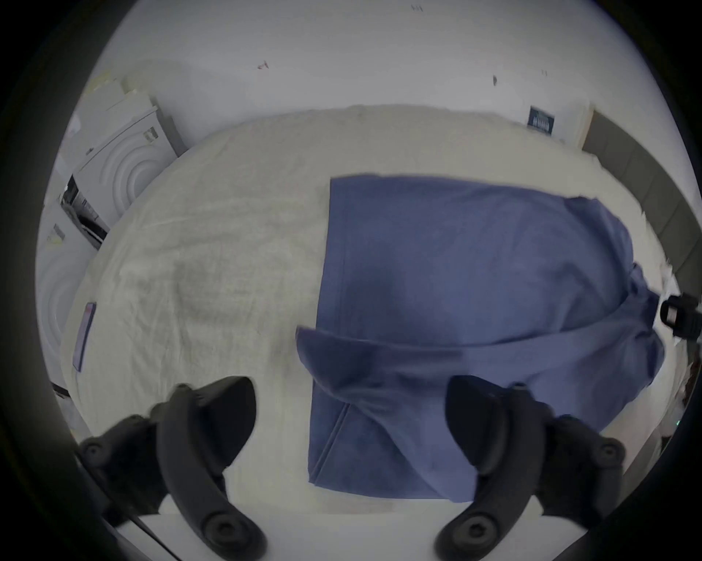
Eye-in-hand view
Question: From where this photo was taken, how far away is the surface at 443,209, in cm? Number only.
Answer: 22.5

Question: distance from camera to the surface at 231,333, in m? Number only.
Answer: 0.171

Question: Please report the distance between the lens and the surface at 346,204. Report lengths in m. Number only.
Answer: 0.236

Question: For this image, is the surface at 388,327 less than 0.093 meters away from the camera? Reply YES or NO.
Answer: NO.

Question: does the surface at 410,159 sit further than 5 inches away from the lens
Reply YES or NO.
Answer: YES.

